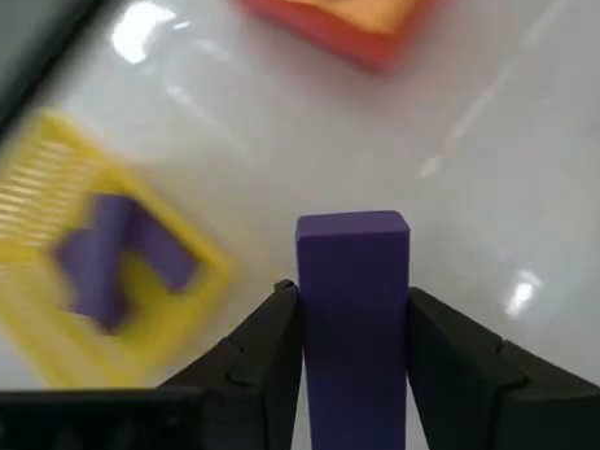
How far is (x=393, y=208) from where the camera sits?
24.8 centimetres

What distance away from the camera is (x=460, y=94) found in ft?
0.81

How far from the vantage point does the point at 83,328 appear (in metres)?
0.27

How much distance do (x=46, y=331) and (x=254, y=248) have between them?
135 millimetres

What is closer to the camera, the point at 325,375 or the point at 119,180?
the point at 325,375

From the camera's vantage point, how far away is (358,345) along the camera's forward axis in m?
0.09

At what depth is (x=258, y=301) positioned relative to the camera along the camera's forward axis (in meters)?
0.26

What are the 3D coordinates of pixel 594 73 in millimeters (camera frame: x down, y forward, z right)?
(-85, 229, 166)

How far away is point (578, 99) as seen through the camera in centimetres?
23.0

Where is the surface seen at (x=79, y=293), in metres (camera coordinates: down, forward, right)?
(0.043, 0.263, -0.136)

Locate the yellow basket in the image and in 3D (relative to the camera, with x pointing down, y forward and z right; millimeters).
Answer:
[20,214], at (-7, 287, -188)

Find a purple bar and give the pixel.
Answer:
(351,304)

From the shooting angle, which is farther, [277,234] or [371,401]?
[277,234]

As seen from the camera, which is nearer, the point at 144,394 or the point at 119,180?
the point at 144,394

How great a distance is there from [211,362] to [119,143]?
0.27 metres

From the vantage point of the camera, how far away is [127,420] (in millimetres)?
35

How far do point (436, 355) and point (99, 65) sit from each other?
1.078 ft

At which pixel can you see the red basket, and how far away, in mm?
(347, 29), 231 mm

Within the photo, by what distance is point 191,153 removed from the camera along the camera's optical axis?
0.942ft

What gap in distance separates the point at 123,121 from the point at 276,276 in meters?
0.16
